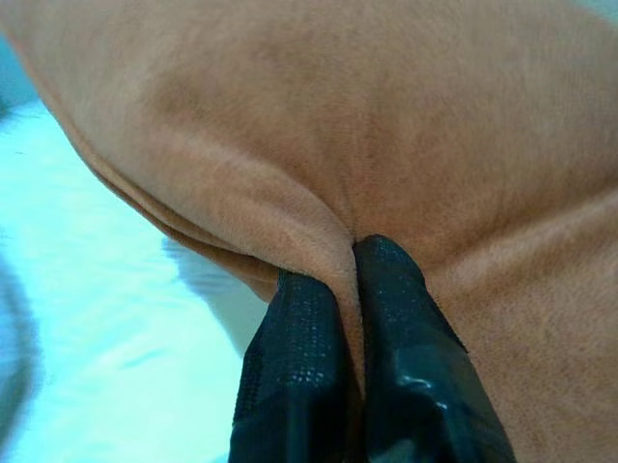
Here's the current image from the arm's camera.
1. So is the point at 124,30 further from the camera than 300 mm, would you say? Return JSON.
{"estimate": false}
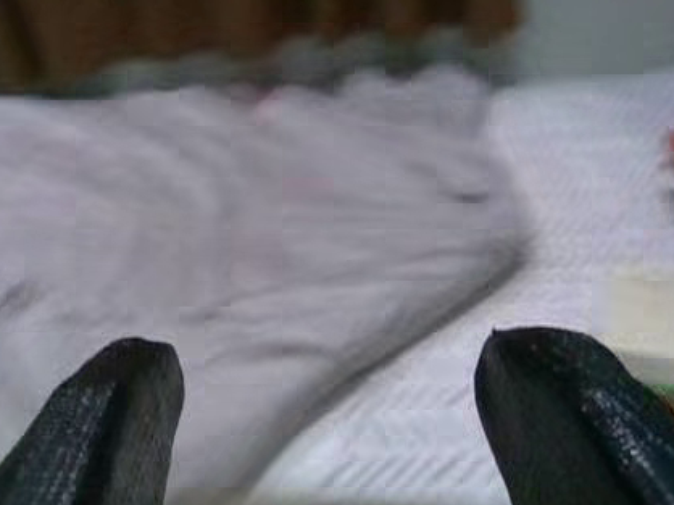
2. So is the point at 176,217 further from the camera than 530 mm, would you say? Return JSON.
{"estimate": true}
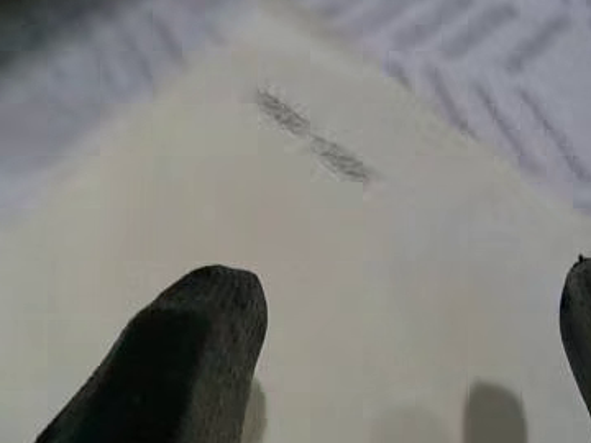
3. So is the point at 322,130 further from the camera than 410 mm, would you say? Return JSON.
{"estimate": false}
